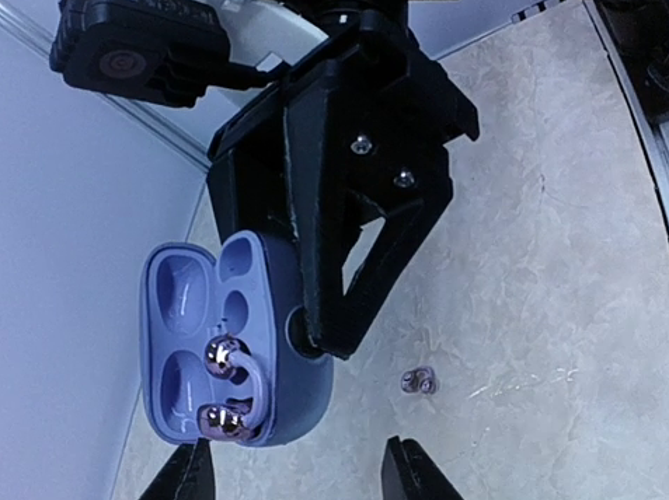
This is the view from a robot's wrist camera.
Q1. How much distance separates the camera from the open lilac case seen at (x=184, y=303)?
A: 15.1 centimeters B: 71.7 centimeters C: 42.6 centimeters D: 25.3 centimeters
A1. A: 15.1 centimeters

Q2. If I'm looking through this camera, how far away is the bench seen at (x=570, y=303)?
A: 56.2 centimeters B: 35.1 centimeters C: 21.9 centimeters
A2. B: 35.1 centimeters

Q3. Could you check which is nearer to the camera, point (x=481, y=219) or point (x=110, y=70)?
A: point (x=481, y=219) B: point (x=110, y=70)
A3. B: point (x=110, y=70)

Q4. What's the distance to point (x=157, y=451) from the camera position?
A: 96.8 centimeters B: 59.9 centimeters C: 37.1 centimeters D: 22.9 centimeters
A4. B: 59.9 centimeters

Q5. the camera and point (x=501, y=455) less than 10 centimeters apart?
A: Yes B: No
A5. B: No

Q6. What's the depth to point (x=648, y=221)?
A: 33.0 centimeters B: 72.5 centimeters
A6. A: 33.0 centimeters

